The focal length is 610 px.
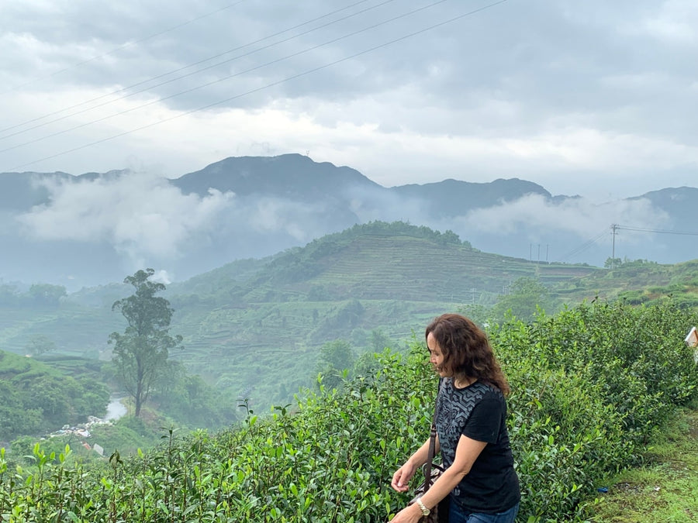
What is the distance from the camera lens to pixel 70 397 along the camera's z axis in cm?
6025

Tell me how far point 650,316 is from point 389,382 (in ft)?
12.5

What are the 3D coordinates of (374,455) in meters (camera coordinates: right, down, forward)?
(0.11, 0.82, 2.57)

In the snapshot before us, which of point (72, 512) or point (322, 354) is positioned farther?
point (322, 354)

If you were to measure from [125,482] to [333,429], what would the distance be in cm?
93

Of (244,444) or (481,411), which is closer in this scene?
(481,411)

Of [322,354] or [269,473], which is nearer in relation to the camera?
[269,473]

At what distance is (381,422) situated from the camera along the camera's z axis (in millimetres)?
2785

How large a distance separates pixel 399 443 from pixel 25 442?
51.4m

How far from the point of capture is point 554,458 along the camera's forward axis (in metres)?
3.09

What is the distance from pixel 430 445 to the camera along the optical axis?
2092 millimetres

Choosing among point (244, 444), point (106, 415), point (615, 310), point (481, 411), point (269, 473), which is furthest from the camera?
point (106, 415)

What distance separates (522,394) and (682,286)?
31.2 m

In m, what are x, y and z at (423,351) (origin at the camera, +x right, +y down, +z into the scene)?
(0.48, 0.58, 3.94)

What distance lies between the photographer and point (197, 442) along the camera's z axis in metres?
2.73

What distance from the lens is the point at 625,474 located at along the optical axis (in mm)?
3854

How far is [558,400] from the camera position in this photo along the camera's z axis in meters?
3.70

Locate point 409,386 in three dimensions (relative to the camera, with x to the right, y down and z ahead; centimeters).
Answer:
(34, 70, 342)

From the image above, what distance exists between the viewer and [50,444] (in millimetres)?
45781

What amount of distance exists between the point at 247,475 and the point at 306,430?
1.91 ft

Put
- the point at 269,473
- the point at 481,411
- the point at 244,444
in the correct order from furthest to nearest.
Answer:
the point at 244,444, the point at 269,473, the point at 481,411

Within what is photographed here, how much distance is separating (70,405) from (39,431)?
4.79 metres

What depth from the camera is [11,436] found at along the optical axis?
2056 inches
